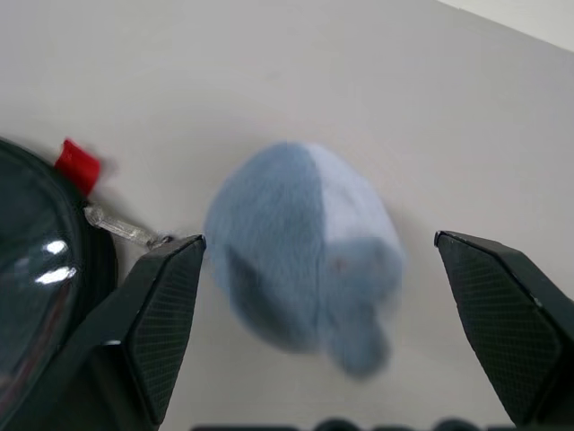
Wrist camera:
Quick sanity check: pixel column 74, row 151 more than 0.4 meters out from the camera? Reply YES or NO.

NO

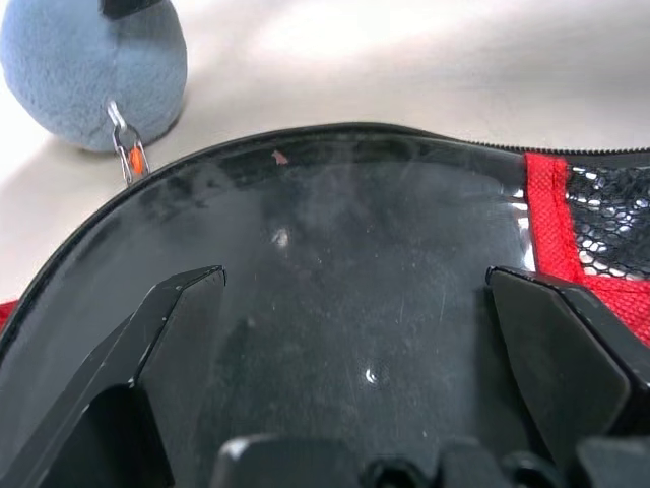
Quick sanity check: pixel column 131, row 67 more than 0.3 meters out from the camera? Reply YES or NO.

NO

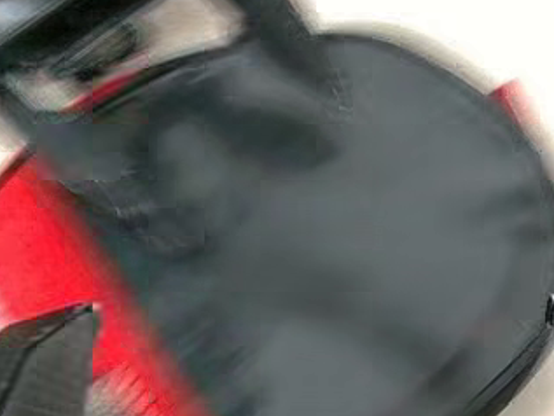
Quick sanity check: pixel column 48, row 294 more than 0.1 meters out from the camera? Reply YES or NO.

YES

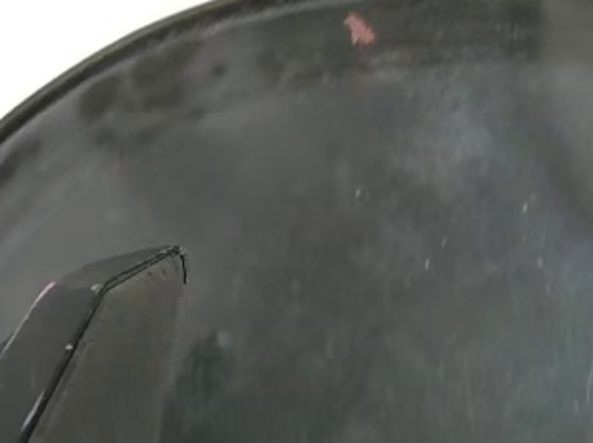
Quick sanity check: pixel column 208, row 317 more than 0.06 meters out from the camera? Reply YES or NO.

YES

